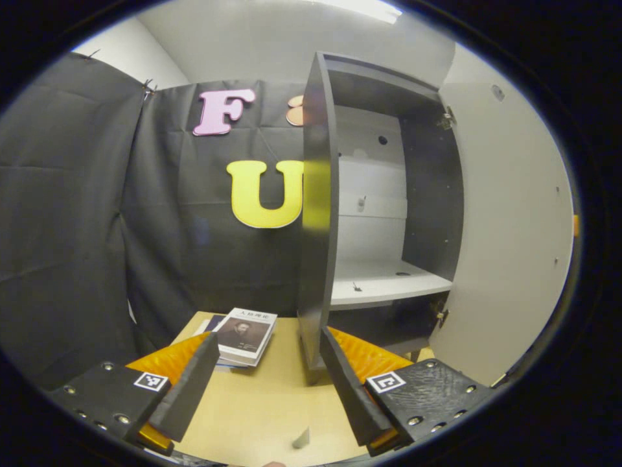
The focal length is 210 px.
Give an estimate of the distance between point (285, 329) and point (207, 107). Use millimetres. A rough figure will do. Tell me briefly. Looks like 1231 mm.
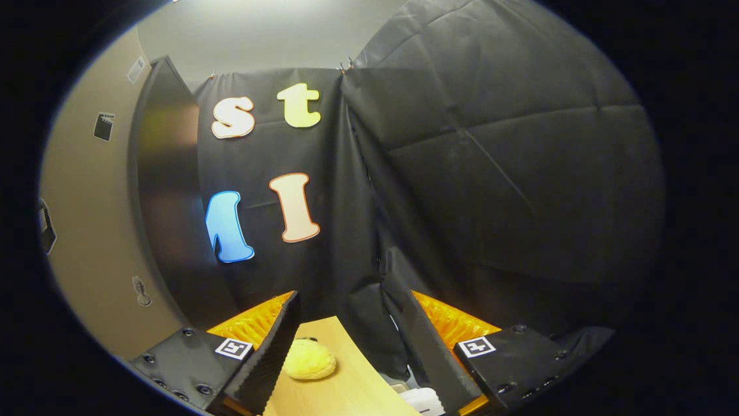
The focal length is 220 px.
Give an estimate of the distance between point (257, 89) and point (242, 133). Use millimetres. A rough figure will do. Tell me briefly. Looks like 166 mm.
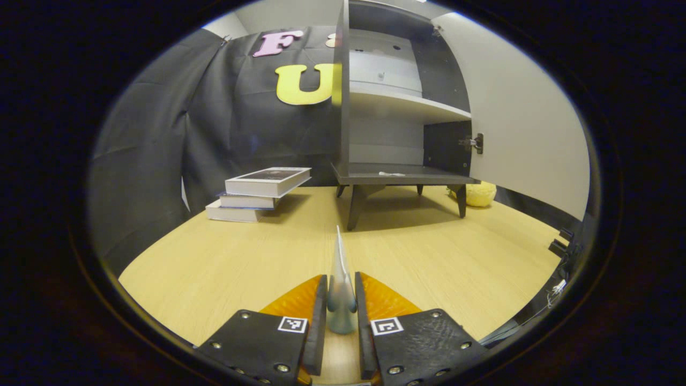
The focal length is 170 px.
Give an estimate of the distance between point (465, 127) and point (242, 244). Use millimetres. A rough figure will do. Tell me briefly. Looks like 684 mm.
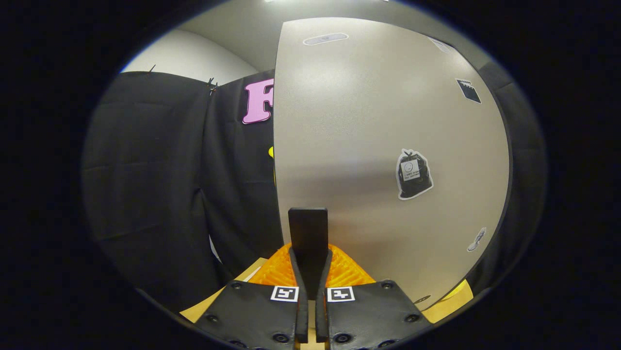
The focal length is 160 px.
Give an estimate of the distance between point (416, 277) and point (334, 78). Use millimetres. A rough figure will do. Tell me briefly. Looks like 328 mm.
